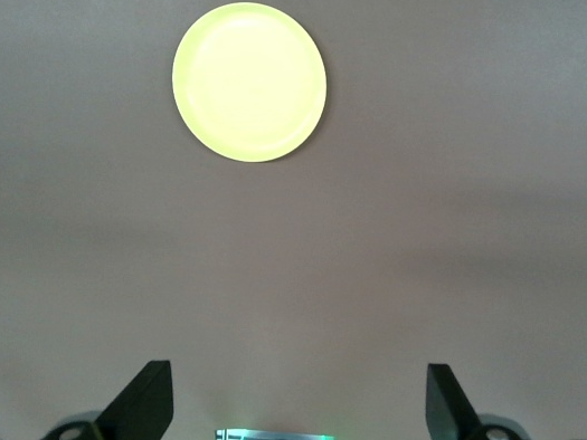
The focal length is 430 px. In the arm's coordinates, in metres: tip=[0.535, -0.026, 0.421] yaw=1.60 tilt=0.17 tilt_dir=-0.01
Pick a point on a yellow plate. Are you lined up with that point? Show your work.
Yellow plate: pixel (248, 69)
Spot straight below the gripper: (322, 171)
Error right in the image ≈ -0.088 m
Error up in the image ≈ 0.130 m
Image right, in the arm's axes = (cos(yaw), sin(yaw)) = (cos(1.60), sin(1.60)) = (-0.029, 1.000)
Image up, in the arm's axes = (-sin(yaw), cos(yaw)) = (-1.000, -0.029)
Move = error right · image right + error up · image up = -0.088 · (-0.029, 1.000) + 0.130 · (-1.000, -0.029) = (-0.127, -0.092) m
Target = tip + move = (0.535, -0.026) + (-0.127, -0.092) = (0.408, -0.118) m
Distance to move = √((-0.127)² + (-0.092)²) = 0.157 m
Lined up (within 0.02 m)? 0.157 ≥ 0.02, so no
